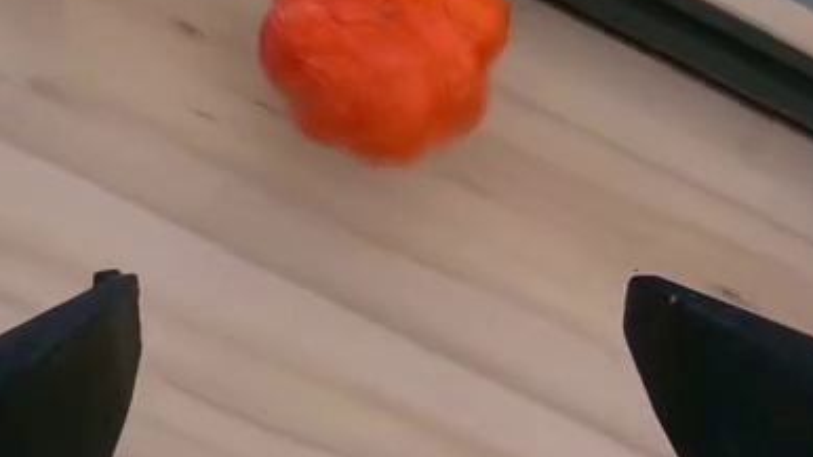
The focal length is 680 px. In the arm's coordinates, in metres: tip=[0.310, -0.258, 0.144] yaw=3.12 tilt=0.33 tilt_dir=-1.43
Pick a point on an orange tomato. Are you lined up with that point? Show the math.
Orange tomato: pixel (384, 32)
Going straight down, the gripper lands at: (381, 223)
Gap right in the picture ≈ 0.000 m
Gap up in the picture ≈ 0.059 m
Picture right, in the arm's axes = (cos(yaw), sin(yaw)) = (cos(3.12), sin(3.12)) = (-1.000, 0.022)
Picture up, in the arm's axes = (-sin(yaw), cos(yaw)) = (-0.022, -1.000)
Move = gap right * picture right + gap up * picture up = 0.000 * (-1.000, 0.022) + 0.059 * (-0.022, -1.000) = (-0.001, -0.059) m
New position = tip + move = (0.310, -0.258) + (-0.001, -0.059) = (0.309, -0.317) m
Distance to move = sqrt((-0.001)^2 + (-0.059)^2) = 0.059 m
Lined up (within 0.02 m)? 0.059 >= 0.02, so no
